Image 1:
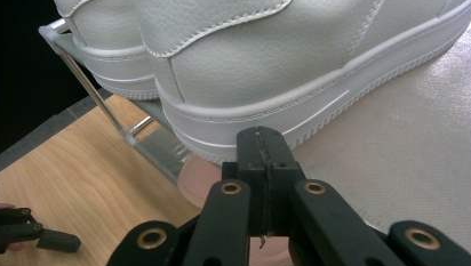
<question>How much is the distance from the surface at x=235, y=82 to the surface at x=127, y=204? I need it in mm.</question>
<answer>around 292 millimeters</answer>
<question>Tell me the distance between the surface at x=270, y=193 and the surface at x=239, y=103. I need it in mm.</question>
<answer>around 53 millimeters</answer>
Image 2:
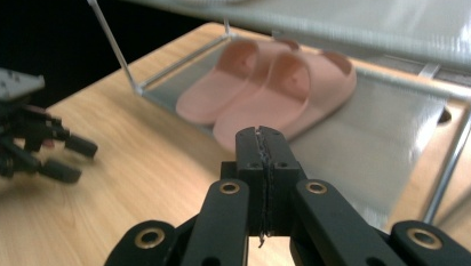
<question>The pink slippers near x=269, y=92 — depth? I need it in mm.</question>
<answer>around 370 millimeters</answer>
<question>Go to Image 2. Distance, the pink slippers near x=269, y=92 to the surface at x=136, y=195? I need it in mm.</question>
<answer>around 232 millimeters</answer>
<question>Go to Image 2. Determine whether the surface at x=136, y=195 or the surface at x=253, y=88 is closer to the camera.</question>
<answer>the surface at x=136, y=195</answer>
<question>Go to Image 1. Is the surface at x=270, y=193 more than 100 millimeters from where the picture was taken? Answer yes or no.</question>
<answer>no</answer>
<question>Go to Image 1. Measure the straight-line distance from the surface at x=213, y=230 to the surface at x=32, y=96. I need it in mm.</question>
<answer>around 1428 millimeters</answer>
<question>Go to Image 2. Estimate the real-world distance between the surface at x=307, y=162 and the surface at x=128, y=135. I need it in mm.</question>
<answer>around 278 millimeters</answer>
